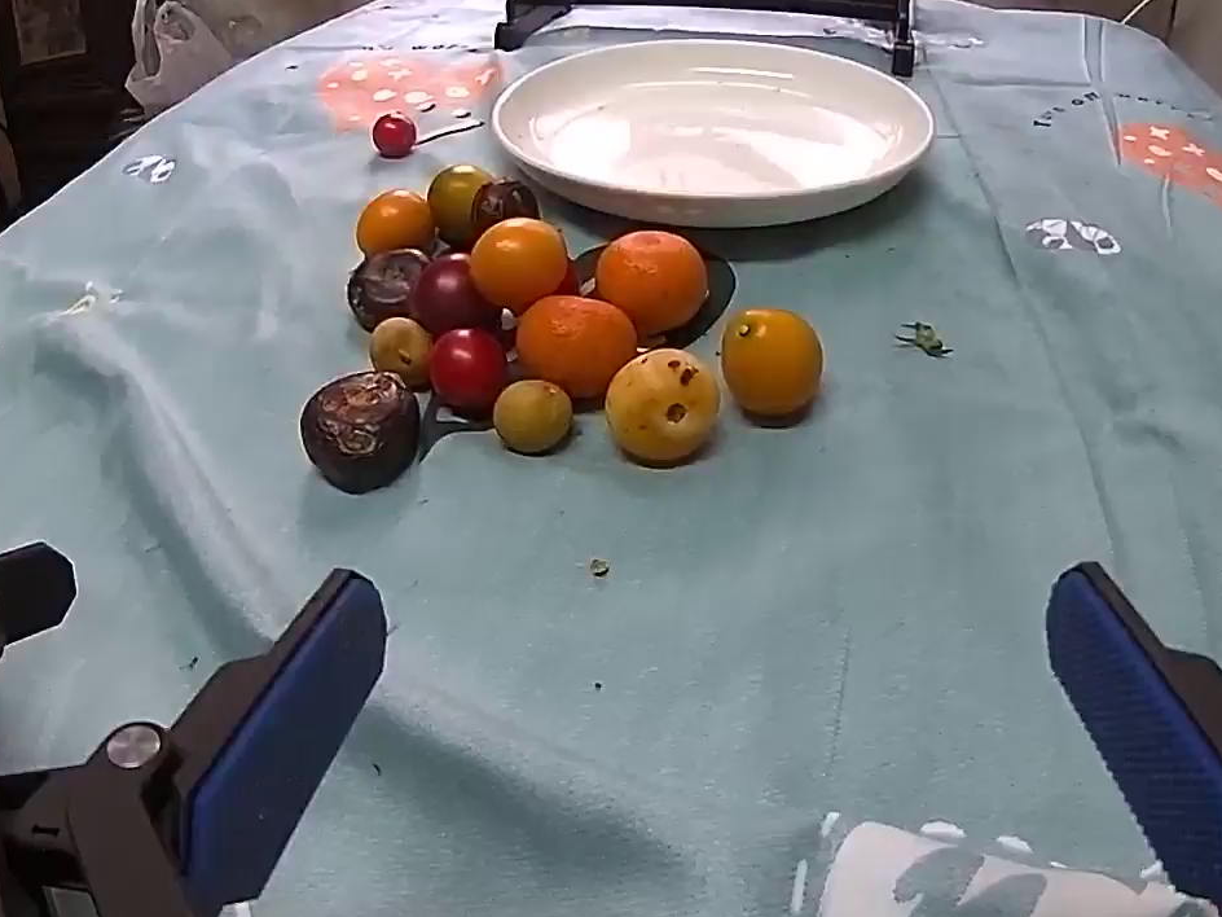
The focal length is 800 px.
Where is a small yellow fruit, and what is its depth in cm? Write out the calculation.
Location: (662, 398)
Endpoints: (662, 349), (662, 464)
Apparent size = 464 - 349 = 115 px
Actual size ~ 3.8 cm
Distance = focal length * actual size / apparent size = 800 * 3.8 / 115 = 26.4 cm
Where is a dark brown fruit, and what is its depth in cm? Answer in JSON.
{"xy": [359, 428], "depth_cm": 25.0}
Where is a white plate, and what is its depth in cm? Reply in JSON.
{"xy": [662, 130], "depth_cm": 48.2}
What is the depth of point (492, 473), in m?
0.26
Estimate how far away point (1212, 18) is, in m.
1.08
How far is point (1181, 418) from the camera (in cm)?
27.9
